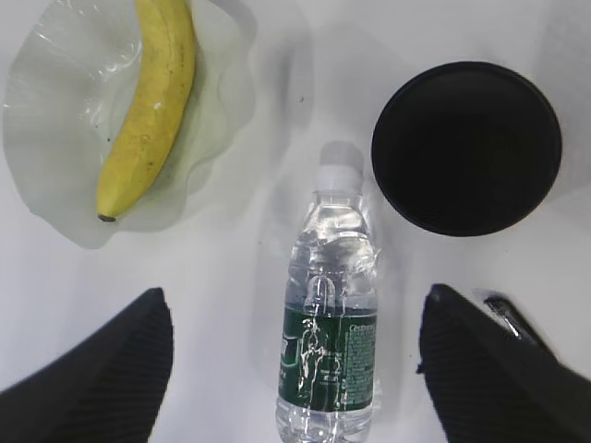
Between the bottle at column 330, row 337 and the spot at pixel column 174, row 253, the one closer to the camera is the bottle at column 330, row 337.
